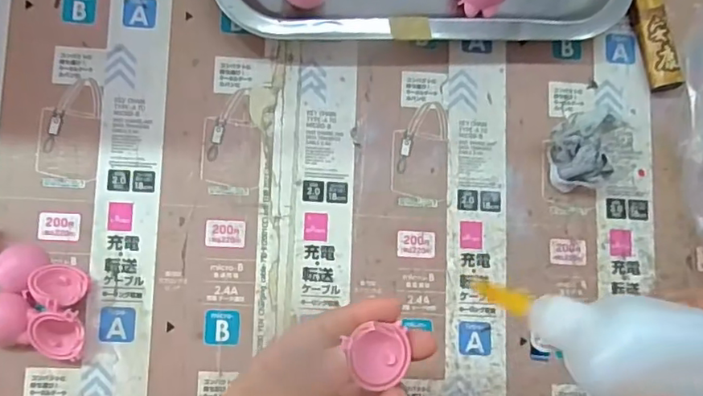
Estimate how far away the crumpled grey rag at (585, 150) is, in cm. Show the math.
Endpoints: (585, 111), (585, 187)
Actual size ≈ 4.7 cm
Size in pixels = 187 - 111 = 76 px
Focal length ≈ 540 px
Distance from the camera = focal length × actual size / size in pixels = 540 × 4.7 / 76 = 33.4 cm
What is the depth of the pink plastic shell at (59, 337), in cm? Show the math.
Endpoints: (26, 335), (85, 335)
Actual size ≈ 3.2 cm
Size in pixels = 85 - 26 = 59 px
Distance from the camera = focal length × actual size / size in pixels = 540 × 3.2 / 59 = 29.3 cm
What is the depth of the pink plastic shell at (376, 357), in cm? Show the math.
Endpoints: (376, 322), (376, 393)
Actual size ≈ 3.1 cm
Size in pixels = 393 - 322 = 71 px
Distance from the camera = focal length × actual size / size in pixels = 540 × 3.1 / 71 = 23.6 cm
